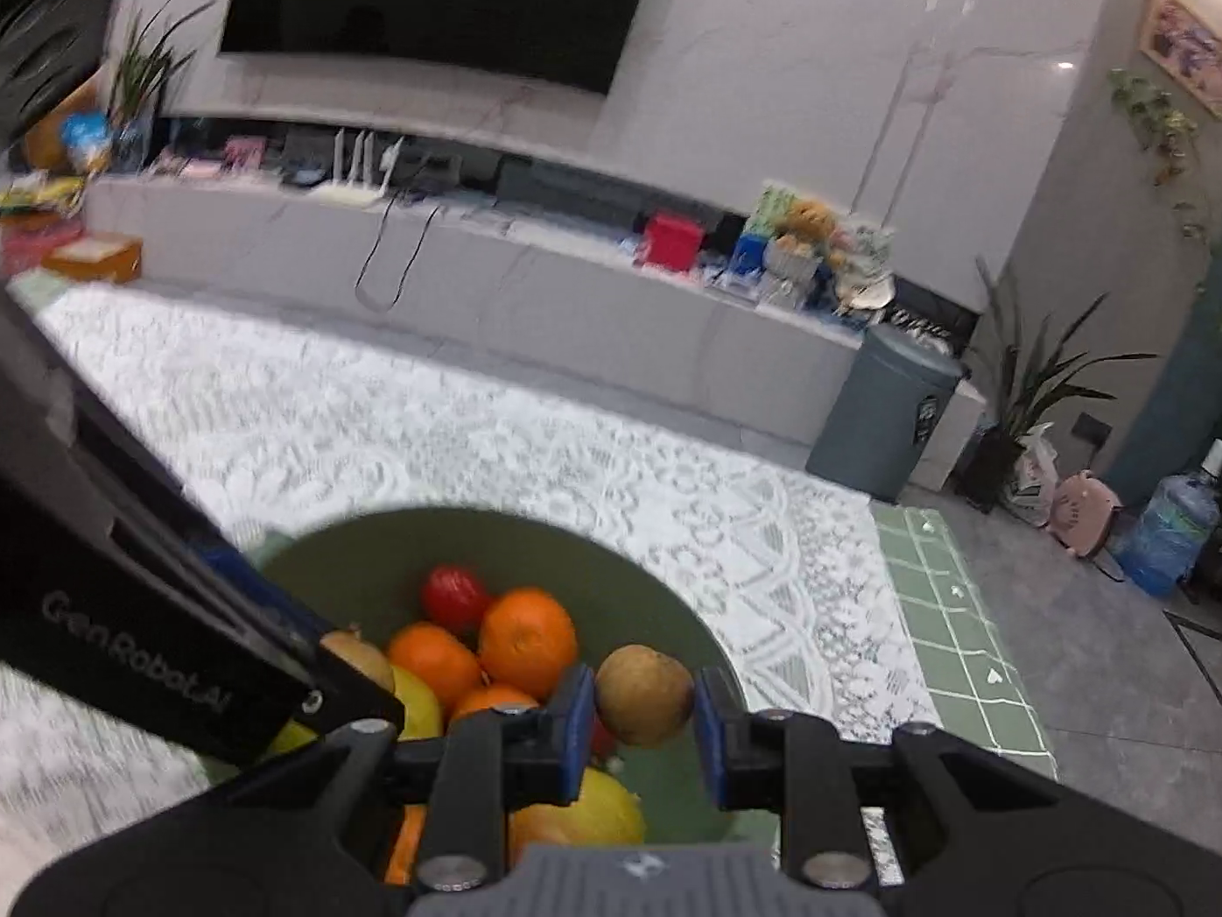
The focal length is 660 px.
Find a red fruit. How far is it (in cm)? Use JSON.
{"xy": [453, 596], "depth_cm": 27.4}
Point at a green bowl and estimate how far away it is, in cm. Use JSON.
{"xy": [356, 572], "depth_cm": 25.9}
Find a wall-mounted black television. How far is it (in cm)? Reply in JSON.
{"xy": [526, 6], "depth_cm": 121.3}
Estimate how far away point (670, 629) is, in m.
0.274
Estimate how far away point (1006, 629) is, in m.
1.289
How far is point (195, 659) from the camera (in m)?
0.069
